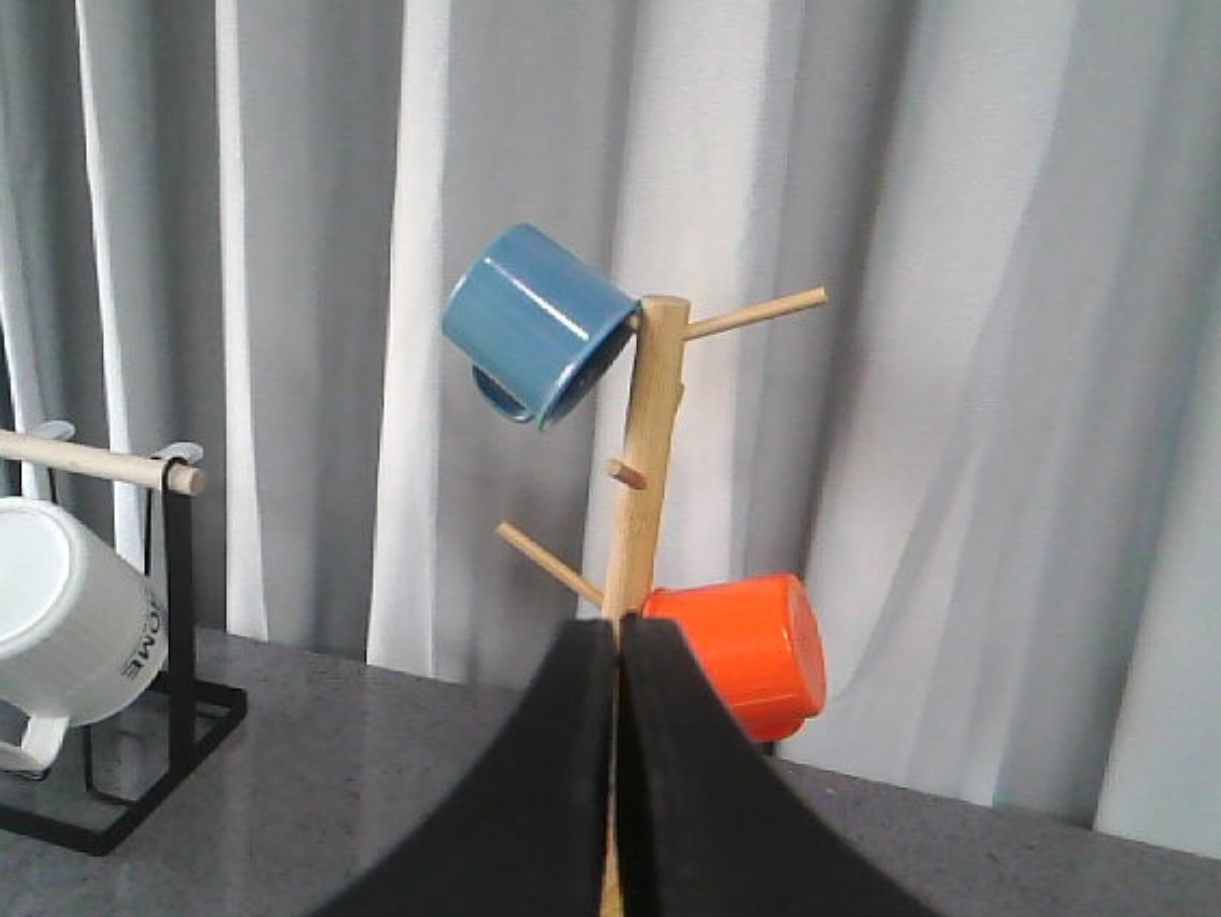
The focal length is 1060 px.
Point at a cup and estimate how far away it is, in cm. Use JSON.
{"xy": [46, 624], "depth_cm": 45.9}
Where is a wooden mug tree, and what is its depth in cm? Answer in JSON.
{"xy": [665, 318], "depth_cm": 45.9}
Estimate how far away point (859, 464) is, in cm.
57.8
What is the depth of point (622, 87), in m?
0.565
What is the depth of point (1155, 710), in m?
0.582
